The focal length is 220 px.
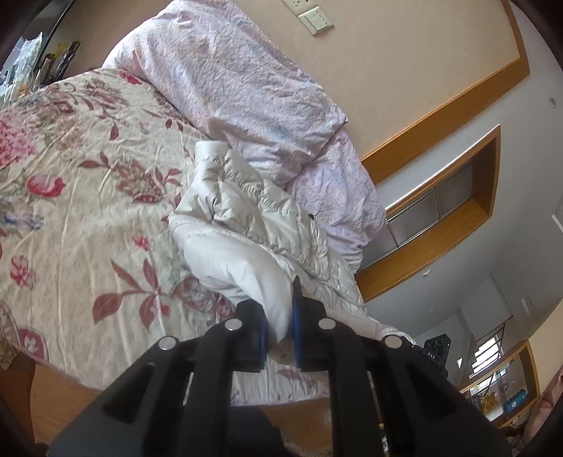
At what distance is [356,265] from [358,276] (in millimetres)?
1166

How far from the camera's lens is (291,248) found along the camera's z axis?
37.0 cm

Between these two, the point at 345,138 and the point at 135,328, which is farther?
the point at 345,138

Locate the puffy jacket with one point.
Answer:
(246, 218)

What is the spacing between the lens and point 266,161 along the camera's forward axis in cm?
54.6

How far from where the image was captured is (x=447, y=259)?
165.7 centimetres

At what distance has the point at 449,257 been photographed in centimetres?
163.5

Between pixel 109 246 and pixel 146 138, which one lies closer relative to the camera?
pixel 109 246

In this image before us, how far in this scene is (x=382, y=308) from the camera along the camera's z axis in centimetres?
210.4

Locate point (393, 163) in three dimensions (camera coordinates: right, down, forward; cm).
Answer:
(50.6, -29.3, 83.8)

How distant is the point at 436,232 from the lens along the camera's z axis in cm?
164.9

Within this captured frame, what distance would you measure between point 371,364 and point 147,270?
20.7 centimetres

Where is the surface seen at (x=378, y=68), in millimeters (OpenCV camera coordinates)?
(352, -579, 556)

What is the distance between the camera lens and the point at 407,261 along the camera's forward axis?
1.73 m

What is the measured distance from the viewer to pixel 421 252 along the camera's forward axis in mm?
1676

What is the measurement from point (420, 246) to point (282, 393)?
1.97 meters

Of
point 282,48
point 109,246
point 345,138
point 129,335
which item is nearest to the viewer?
point 129,335

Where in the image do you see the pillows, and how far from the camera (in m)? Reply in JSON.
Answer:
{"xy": [246, 88], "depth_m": 0.462}

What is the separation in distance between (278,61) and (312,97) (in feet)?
0.49
